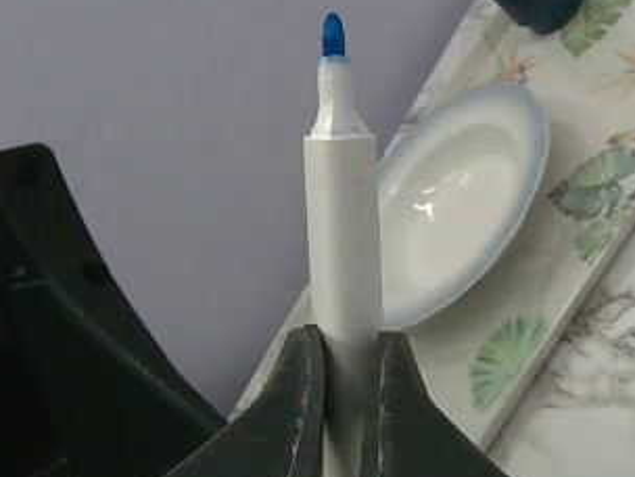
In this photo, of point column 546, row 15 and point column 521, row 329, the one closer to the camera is point column 521, row 329.
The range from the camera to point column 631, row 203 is 19 in.
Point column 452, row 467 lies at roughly 3 in from the camera.
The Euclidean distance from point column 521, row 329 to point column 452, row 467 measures 17 in.
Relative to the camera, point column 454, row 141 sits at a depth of 25 in.
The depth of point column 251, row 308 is 32 in.
